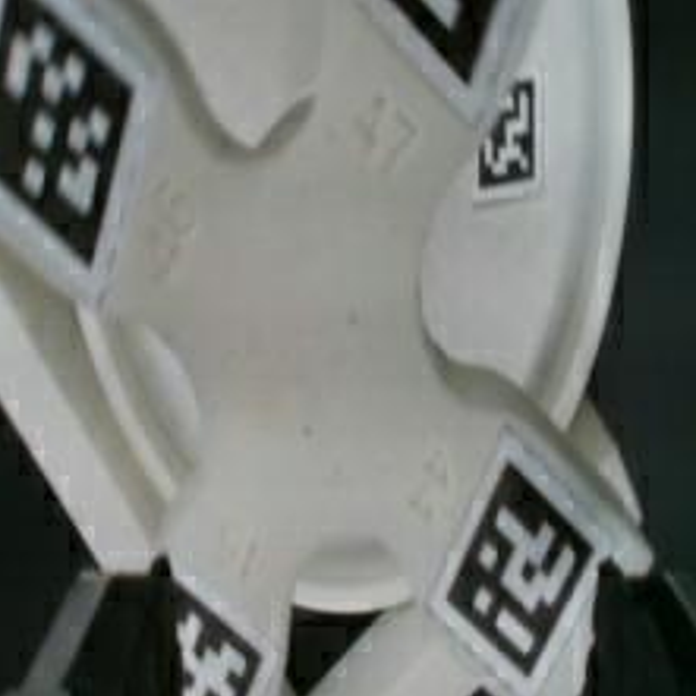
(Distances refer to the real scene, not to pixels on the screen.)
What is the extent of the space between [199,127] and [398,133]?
32 mm

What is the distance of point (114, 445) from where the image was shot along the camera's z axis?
7.88 inches

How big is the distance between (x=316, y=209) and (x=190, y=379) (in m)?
0.029

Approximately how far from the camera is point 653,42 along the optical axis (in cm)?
17.9

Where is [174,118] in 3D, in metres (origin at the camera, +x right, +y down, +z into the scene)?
(-0.028, -0.021, 0.080)

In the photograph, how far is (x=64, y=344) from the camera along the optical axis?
0.196 meters

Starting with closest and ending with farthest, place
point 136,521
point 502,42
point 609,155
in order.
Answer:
point 502,42 < point 609,155 < point 136,521

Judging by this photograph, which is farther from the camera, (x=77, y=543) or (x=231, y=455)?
(x=77, y=543)

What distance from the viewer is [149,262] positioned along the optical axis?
0.280ft

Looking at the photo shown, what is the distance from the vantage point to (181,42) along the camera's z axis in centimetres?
18.4

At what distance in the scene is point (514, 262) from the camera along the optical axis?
0.638 feet

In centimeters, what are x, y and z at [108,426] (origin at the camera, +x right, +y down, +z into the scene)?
(-9.5, 1.8, 20.0)

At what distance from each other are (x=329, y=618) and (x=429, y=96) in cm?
18.2

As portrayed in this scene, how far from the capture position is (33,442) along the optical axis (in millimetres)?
191

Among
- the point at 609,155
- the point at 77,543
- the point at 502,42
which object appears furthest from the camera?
the point at 77,543

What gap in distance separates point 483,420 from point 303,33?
12.4 centimetres

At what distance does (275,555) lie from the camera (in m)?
0.096

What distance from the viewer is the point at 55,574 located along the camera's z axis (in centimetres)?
23.3

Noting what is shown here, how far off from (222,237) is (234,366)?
0.013 m

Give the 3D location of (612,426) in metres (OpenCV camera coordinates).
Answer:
(0.111, 0.019, 0.209)

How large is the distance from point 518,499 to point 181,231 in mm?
66

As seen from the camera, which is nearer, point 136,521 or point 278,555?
point 278,555

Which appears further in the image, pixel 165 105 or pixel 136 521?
pixel 136 521
